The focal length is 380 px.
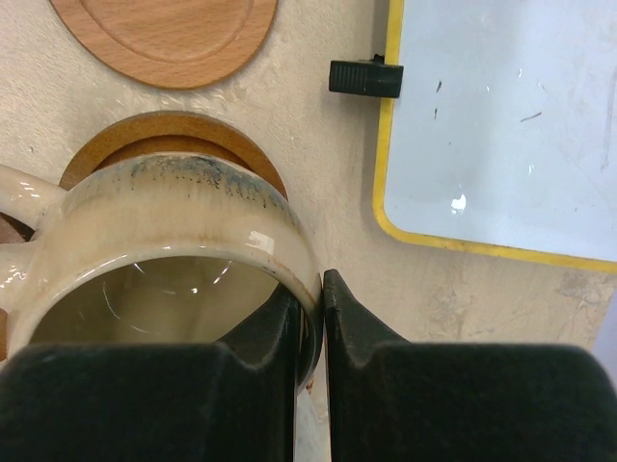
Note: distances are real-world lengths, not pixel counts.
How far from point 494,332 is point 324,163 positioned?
216 millimetres

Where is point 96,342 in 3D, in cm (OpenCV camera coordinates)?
(-8.2, 4.0, 14.1)

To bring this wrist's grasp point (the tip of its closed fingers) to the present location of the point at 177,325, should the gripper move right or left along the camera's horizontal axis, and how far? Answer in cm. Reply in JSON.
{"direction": "left", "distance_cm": 6.0}

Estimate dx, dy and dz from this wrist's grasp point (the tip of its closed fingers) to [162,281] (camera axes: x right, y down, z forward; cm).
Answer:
(-6.8, 0.5, 2.2)

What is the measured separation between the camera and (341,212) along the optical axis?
0.221 meters

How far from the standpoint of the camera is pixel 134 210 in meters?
0.098

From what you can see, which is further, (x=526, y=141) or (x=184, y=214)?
(x=526, y=141)

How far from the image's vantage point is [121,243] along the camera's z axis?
9.2cm

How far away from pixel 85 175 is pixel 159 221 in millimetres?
95

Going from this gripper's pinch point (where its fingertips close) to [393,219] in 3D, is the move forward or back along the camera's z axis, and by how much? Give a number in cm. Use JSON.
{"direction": "forward", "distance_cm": 4.7}

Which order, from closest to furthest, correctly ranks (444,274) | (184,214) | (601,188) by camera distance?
1. (184,214)
2. (601,188)
3. (444,274)

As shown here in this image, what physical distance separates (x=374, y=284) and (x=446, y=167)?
10.2cm

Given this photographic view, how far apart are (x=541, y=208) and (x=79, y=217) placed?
0.601 ft

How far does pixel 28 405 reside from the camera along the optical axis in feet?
0.104

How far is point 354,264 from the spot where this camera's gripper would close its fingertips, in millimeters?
95

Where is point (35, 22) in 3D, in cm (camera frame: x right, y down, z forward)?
(-10.9, -8.3, 14.6)

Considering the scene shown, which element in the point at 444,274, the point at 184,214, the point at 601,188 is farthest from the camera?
the point at 444,274

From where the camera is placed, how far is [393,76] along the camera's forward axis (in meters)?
0.155

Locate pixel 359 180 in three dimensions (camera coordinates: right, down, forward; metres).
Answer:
(0.025, -0.032, 0.215)

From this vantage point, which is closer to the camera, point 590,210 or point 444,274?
point 590,210

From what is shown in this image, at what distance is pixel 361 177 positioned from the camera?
0.704 feet

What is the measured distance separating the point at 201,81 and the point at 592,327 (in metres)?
0.396

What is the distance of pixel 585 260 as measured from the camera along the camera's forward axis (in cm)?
17.8

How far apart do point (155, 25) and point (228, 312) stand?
0.412 ft

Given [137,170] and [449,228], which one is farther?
[449,228]

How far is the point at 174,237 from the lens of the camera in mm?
95

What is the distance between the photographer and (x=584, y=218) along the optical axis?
0.557 feet
